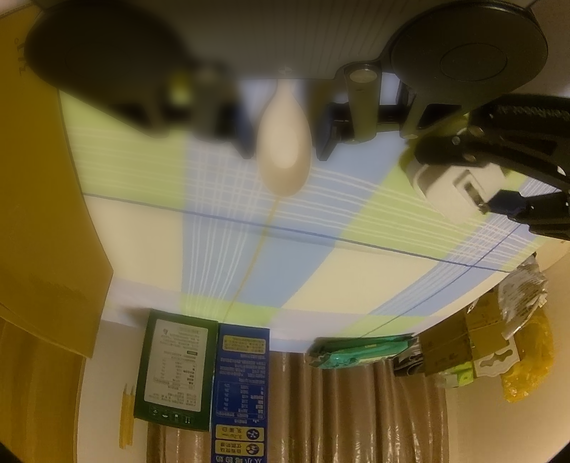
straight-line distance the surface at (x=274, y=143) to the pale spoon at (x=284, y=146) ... 0.6 cm
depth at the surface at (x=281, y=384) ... 119.6 cm
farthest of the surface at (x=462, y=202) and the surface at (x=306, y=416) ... the surface at (x=306, y=416)
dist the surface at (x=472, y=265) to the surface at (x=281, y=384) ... 124.2 cm
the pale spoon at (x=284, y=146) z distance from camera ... 14.5 cm
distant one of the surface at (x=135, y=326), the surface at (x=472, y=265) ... the surface at (x=135, y=326)
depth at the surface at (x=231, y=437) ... 30.9 cm
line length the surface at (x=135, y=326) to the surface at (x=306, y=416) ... 106.8 cm
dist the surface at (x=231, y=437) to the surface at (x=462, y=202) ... 44.2 cm
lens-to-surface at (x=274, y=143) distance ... 14.4 cm
